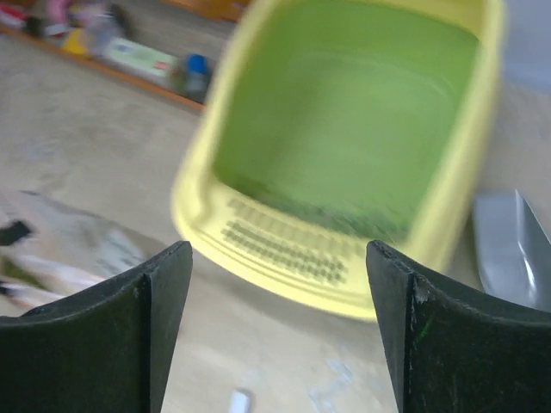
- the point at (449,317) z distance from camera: 0.077 m
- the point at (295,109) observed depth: 0.461 m
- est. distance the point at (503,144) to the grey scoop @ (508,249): 0.133 m
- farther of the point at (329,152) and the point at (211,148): The point at (329,152)
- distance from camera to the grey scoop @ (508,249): 0.375 m
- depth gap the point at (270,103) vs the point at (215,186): 0.102 m
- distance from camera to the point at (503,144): 0.413 m
